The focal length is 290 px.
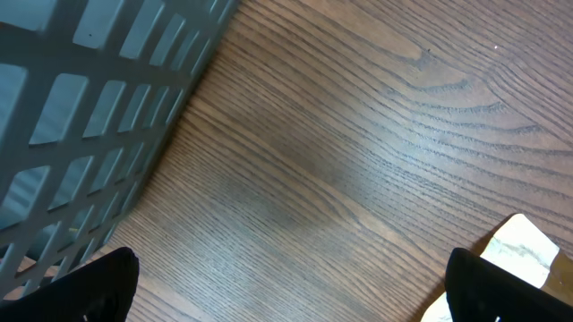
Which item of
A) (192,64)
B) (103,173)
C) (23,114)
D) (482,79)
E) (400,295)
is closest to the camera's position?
(23,114)

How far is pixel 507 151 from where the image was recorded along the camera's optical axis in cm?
21.6

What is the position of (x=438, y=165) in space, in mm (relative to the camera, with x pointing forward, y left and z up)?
(223, -116, -3)

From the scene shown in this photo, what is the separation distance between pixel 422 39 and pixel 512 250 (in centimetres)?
17.6

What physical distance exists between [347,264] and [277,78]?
162mm

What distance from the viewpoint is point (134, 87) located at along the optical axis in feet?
0.426

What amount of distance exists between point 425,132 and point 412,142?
0.012 meters

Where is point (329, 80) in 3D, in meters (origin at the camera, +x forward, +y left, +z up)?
(0.224, -0.032, 0.062)

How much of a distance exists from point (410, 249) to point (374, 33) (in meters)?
0.172

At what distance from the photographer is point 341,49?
220 millimetres

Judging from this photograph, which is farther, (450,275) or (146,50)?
(146,50)

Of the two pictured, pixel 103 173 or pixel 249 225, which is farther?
pixel 249 225

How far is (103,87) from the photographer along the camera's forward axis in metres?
0.107

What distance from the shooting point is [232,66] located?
230 millimetres

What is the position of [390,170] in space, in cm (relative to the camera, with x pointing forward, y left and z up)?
(22.8, -8.0, -0.7)

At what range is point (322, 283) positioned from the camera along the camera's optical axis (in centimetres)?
24.6

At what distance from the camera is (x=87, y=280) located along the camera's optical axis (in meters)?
0.072

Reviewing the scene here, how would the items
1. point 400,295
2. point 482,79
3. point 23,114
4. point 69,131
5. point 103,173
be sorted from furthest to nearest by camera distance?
point 400,295
point 482,79
point 103,173
point 69,131
point 23,114

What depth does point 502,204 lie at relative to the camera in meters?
0.222

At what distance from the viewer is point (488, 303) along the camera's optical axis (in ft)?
0.240

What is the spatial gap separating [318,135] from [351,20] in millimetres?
90

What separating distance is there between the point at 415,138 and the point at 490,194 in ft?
0.236

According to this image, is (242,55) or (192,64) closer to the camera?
(192,64)
